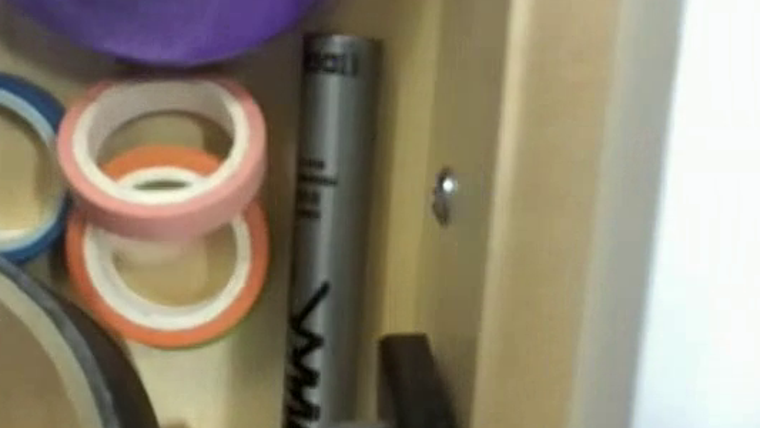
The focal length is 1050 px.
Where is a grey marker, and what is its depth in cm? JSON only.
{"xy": [340, 57], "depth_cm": 21.5}
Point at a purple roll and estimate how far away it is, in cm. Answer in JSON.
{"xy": [176, 3], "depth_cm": 21.7}
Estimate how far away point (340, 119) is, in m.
0.218
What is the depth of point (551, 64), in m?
0.115
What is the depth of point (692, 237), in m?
0.104
